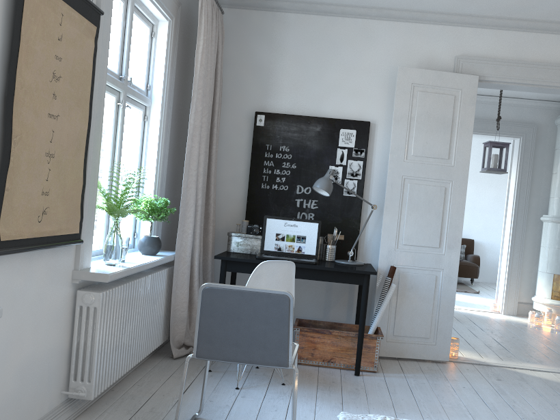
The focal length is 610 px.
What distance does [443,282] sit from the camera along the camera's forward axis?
4858 mm

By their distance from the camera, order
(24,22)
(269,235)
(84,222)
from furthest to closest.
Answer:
(269,235)
(84,222)
(24,22)

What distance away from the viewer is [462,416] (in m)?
3.60

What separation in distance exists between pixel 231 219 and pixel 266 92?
1097mm

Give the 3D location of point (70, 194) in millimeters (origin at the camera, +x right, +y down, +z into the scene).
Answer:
(-963, -68, 2824)

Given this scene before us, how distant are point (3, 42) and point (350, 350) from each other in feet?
10.2

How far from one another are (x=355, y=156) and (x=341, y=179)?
0.23m

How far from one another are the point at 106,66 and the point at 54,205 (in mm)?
864

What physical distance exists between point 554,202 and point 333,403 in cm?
509

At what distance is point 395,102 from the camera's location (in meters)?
4.81

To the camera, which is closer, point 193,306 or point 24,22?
point 24,22

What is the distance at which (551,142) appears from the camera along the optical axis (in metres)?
7.80

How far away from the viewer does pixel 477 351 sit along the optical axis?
17.9 ft

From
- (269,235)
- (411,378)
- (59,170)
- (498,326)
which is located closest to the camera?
(59,170)

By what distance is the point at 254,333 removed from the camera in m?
2.71

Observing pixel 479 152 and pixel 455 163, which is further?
pixel 479 152

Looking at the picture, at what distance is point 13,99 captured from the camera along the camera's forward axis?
226 centimetres

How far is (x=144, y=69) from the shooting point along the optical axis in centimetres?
417

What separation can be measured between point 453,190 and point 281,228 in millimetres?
1433

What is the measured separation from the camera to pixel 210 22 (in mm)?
4435

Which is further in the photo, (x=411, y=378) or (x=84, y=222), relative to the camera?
(x=411, y=378)

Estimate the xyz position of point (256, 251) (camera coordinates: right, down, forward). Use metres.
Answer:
(-0.18, 0.32, 4.71)

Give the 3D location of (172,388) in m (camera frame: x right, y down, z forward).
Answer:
(-0.65, 1.08, 3.65)
